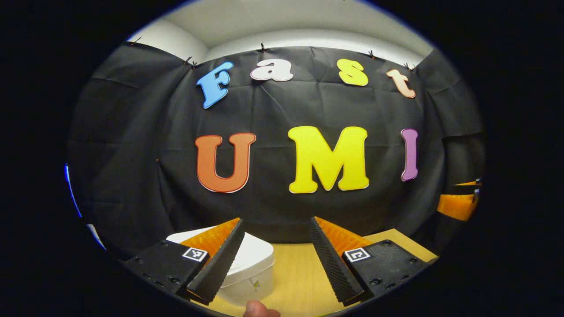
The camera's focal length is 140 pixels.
Prompt: How far from the camera would you say the spot at pixel <175, 85> is? In centimeters, please. Answer in JSON.
Response: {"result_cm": 60.1}

Prompt: How far away does the spot at pixel <255, 153> sit from the point where this was shot? In centimeters, please. Answer in JSON.
Response: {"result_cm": 56.4}

Prompt: Find the distance between the spot at pixel <342, 116> and the spot at pixel <350, 156>. In centimeters, please. Answer in JSON.
Response: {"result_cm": 20.4}

Prompt: Please compute the straight-line distance between the spot at pixel <348, 128> and the spot at pixel <175, 85>. In centimeters, please. Answer in JSON.
Response: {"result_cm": 108.2}

Prompt: What's the depth to the spot at pixel <297, 256>? In centimeters, please. Answer in JSON.
Response: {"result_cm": 47.5}

Prompt: Depth estimate for the spot at pixel <342, 116>, please. In centimeters, please. Answer in JSON.
Response: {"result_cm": 54.9}

